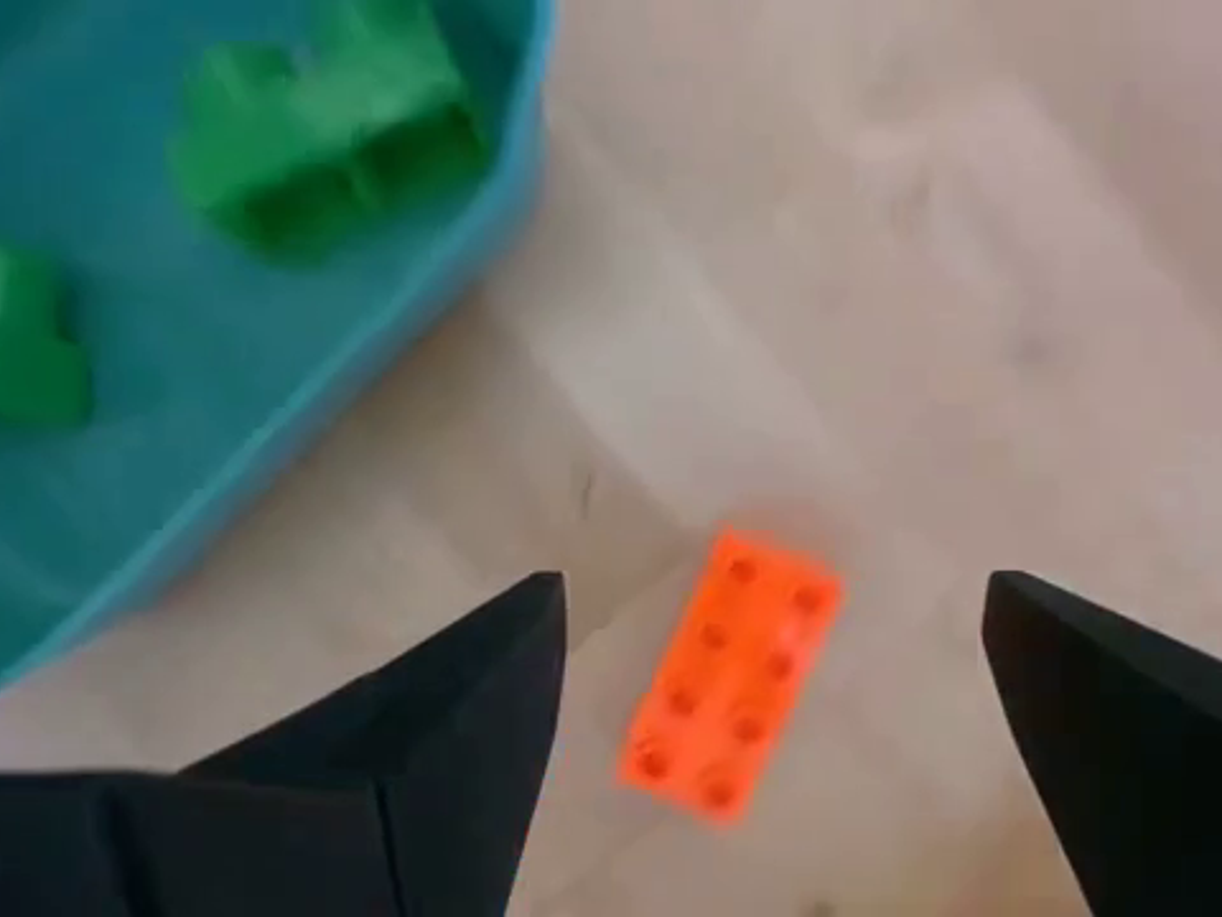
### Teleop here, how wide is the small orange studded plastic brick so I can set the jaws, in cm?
3.2 cm

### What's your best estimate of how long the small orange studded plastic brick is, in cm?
6.3 cm

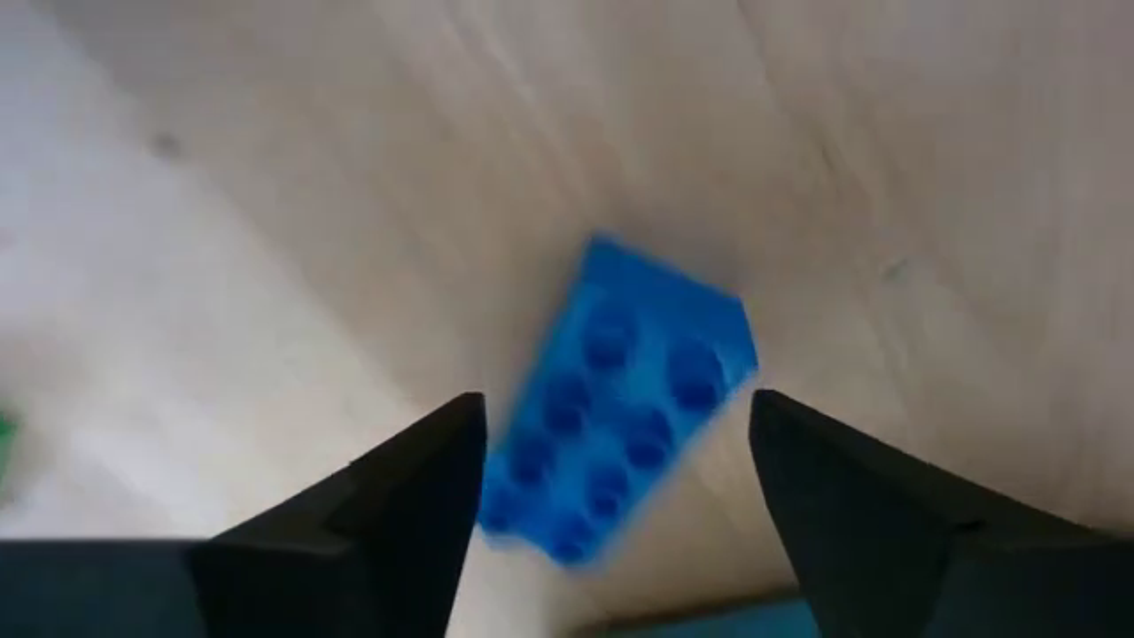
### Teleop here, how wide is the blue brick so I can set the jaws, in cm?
3.0 cm

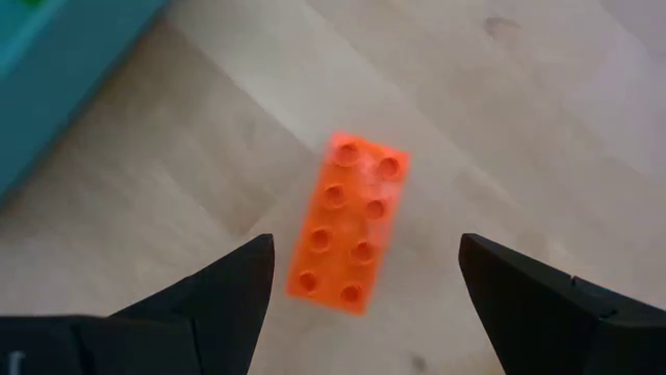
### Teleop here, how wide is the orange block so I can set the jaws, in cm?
3.1 cm

